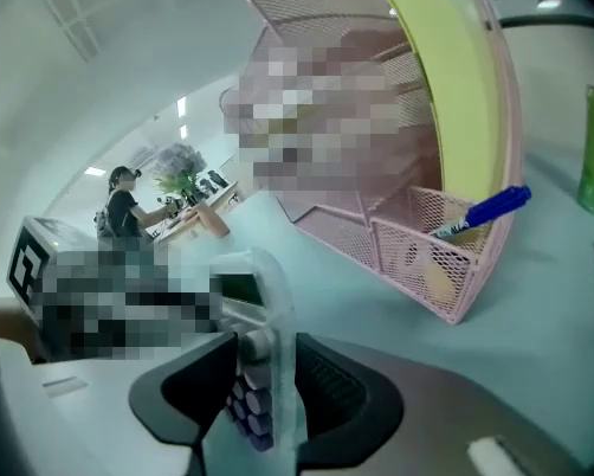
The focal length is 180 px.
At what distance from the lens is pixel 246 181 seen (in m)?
1.835

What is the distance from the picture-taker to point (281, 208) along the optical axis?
1.641ft

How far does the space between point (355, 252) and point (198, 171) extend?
1.442 feet

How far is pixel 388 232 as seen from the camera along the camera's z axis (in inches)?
6.06

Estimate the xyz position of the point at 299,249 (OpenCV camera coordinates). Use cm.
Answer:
(0.5, 1.9, 30.8)

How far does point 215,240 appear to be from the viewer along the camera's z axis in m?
0.543

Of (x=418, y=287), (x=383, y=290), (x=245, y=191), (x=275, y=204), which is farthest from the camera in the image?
(x=245, y=191)

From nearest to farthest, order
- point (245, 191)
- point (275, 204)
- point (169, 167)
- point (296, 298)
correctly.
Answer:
point (296, 298) < point (169, 167) < point (275, 204) < point (245, 191)

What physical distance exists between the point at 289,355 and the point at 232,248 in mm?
386

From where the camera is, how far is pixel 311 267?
261mm

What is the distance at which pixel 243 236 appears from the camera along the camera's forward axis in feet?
1.551

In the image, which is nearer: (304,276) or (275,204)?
(304,276)

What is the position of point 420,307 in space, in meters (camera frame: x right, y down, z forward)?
(0.119, 0.063, 0.149)

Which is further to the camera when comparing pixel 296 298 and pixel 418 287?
pixel 296 298

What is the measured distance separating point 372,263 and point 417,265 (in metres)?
0.060

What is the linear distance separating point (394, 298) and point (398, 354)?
0.187 feet

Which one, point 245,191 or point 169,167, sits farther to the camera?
point 245,191

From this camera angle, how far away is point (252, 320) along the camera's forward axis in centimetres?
10.1

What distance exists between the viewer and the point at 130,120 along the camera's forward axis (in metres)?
1.457

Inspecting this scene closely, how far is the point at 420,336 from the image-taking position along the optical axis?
0.420ft

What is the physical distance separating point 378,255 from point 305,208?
9.69 inches

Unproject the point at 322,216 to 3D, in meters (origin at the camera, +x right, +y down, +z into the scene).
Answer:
(0.051, -0.044, 0.359)

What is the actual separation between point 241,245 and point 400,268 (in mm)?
352
